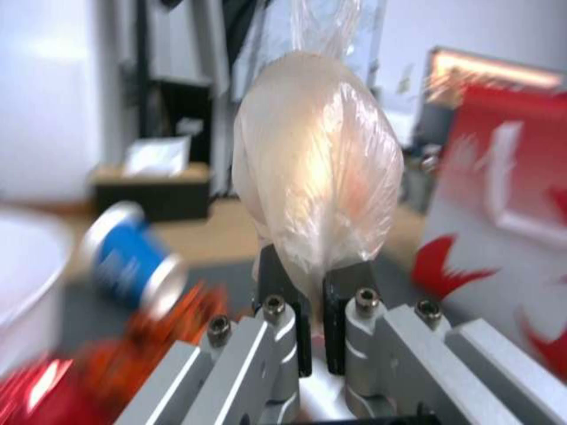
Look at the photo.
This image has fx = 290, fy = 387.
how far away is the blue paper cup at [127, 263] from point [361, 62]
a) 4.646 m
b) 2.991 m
b) 2.991 m
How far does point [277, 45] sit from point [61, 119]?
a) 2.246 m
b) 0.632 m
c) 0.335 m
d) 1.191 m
a) 2.246 m
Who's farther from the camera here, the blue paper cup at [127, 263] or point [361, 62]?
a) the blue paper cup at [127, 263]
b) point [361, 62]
b) point [361, 62]
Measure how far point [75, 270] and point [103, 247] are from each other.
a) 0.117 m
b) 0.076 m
a) 0.117 m
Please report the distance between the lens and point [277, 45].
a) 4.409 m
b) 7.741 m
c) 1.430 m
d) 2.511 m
d) 2.511 m
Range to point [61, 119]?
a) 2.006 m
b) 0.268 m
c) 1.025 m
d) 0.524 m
d) 0.524 m
